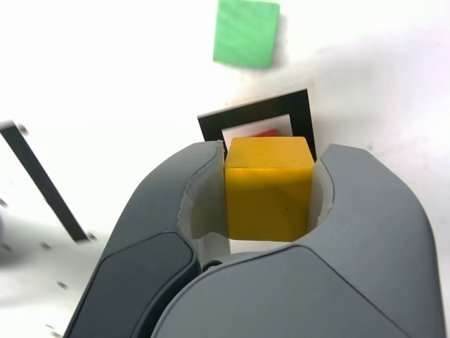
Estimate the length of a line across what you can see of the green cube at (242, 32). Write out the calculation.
Actual size ≈ 3.8 cm
Edges: (216, 29), (274, 36)
Size in pixels = √((274 - 216)² + (36 - 29)²) = 58 px
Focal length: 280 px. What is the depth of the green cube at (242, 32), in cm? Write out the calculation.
Depth = focal length × actual size / size in pixels = 280 × 3.8 / 58 = 18.3 cm
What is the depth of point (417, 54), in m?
0.213
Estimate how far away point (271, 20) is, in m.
0.173
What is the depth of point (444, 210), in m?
0.274
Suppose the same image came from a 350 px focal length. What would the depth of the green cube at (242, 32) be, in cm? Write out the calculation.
Depth = focal length × actual size / size in pixels = 350 × 3.8 / 58 = 22.9 cm
